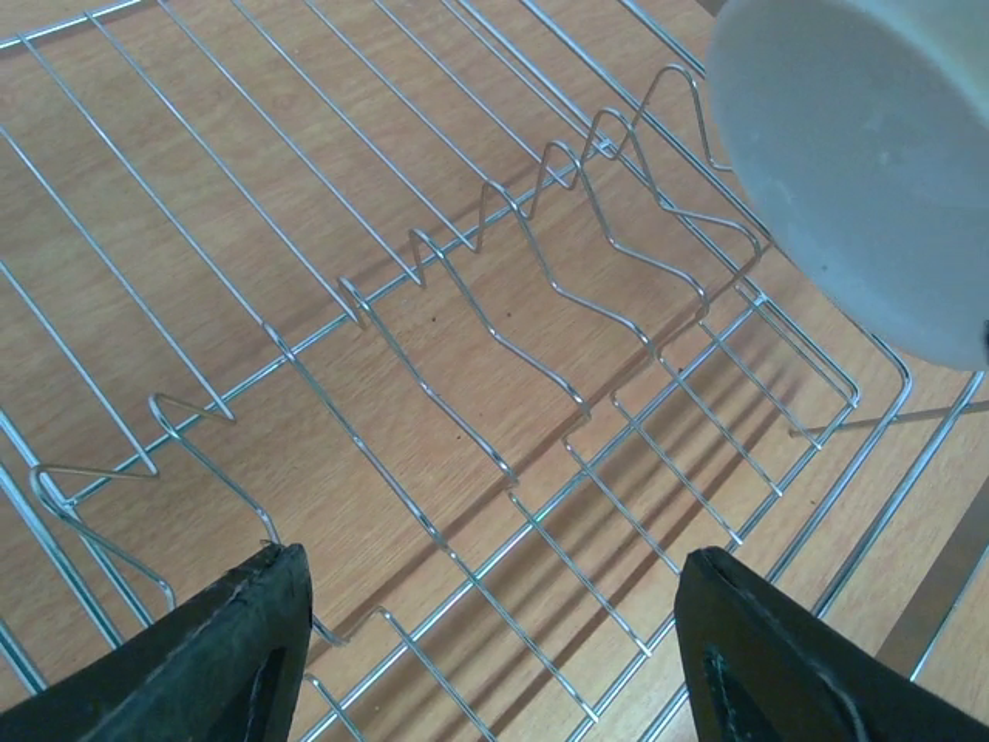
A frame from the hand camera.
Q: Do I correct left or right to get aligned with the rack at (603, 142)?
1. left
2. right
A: 2
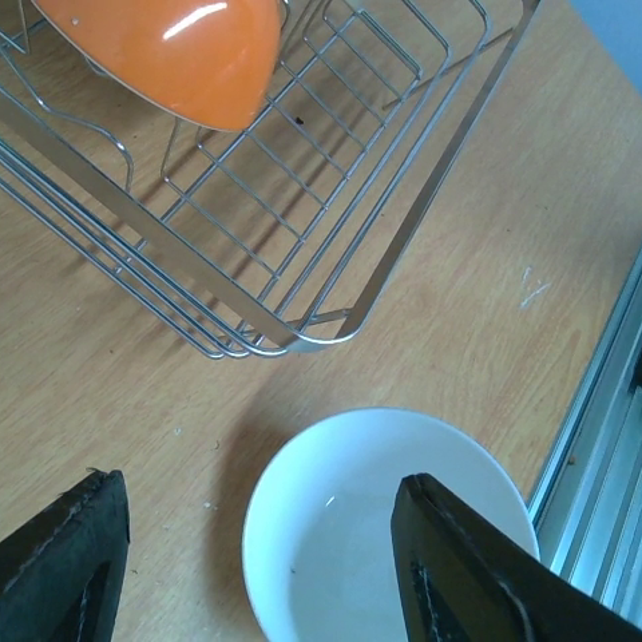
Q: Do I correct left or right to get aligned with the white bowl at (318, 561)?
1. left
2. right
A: 2
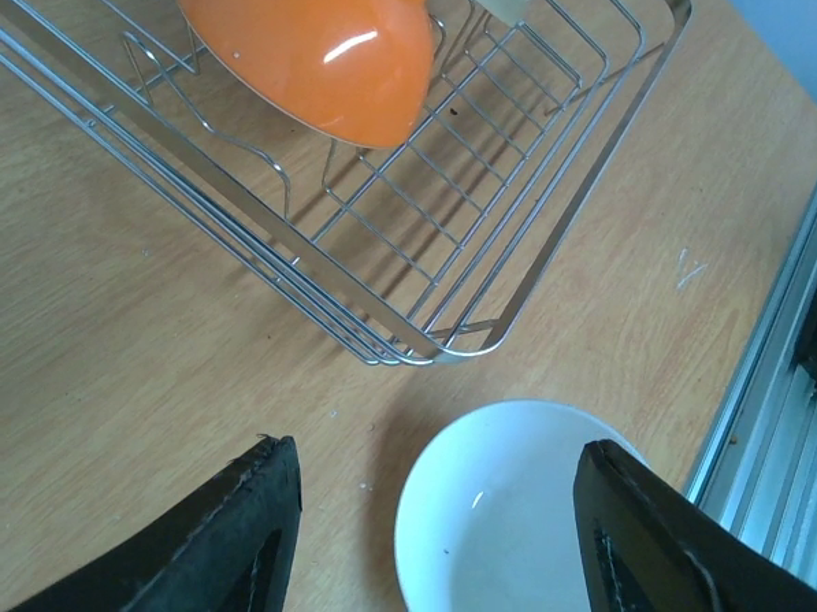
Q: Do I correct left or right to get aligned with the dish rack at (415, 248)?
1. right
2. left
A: 2
